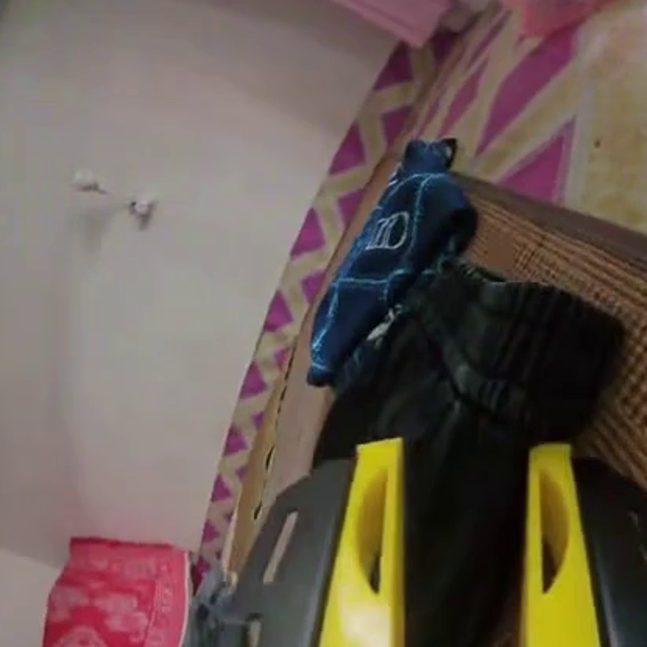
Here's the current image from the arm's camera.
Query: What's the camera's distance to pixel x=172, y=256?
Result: approx. 2.70 m
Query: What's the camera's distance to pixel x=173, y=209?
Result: approx. 2.61 m
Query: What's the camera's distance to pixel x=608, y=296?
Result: approx. 0.21 m
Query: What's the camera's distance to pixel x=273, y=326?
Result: approx. 2.85 m
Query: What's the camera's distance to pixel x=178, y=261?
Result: approx. 2.71 m
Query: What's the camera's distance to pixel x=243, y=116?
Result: approx. 2.46 m
